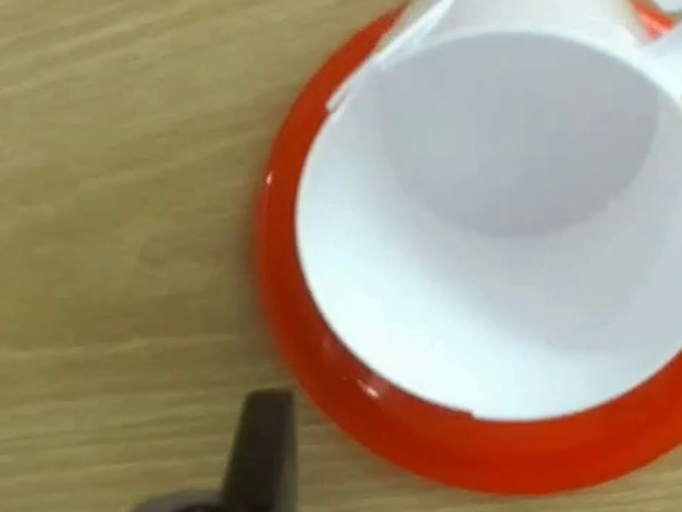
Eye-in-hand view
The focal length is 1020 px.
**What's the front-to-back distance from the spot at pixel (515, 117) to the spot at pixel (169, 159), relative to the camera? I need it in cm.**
The spot at pixel (169, 159) is farther by 10.9cm.

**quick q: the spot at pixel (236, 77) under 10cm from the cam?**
No.

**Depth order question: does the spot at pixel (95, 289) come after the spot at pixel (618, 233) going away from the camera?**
Yes.

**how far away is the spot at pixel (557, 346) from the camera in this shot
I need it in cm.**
The spot at pixel (557, 346) sits about 19.7cm away.

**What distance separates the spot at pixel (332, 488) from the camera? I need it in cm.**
It's about 30.7cm away.

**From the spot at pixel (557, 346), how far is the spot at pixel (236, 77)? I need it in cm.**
Roughly 12.7cm in a straight line.

